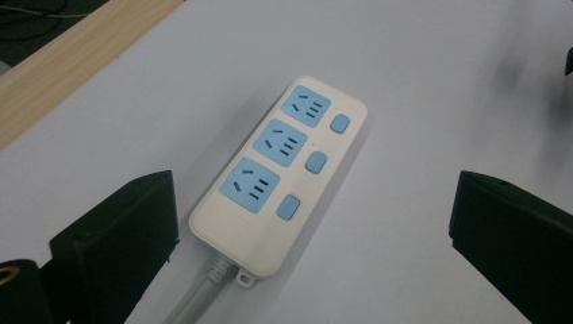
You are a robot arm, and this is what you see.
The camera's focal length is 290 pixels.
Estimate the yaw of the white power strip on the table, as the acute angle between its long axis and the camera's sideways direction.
approx. 59°
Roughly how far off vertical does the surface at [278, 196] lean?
approx. 89°
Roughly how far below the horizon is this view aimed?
approx. 64°
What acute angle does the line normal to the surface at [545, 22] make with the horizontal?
approx. 90°
